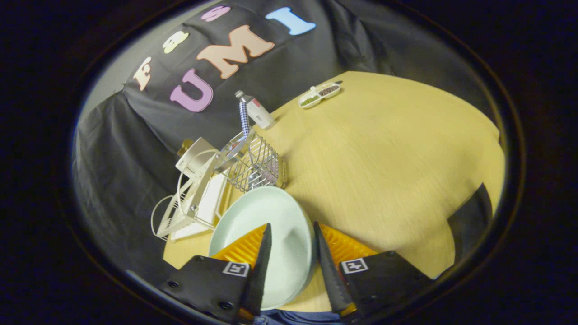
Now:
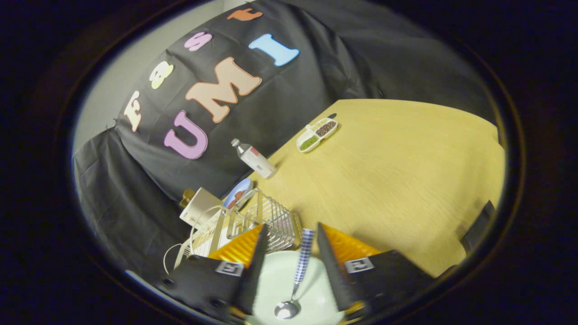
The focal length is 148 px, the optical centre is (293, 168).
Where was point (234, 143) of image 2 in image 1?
[237, 94]
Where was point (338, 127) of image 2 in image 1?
[341, 90]
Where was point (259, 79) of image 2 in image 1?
[272, 44]
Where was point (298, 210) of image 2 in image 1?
[287, 156]
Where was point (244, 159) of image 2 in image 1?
[245, 109]
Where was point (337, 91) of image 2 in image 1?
[349, 63]
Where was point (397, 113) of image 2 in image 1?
[399, 88]
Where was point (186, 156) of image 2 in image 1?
[190, 109]
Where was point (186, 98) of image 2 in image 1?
[197, 58]
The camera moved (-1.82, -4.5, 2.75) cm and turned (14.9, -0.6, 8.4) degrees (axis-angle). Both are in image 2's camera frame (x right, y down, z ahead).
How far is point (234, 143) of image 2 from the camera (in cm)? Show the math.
Match in image 1: (237, 94)
Lens distortion: too large to triangulate
Depth by eye ≈ 46.1 cm
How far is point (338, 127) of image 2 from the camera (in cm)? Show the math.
Match in image 1: (341, 90)
Lens distortion: too large to triangulate
Depth by eye ≈ 45.0 cm
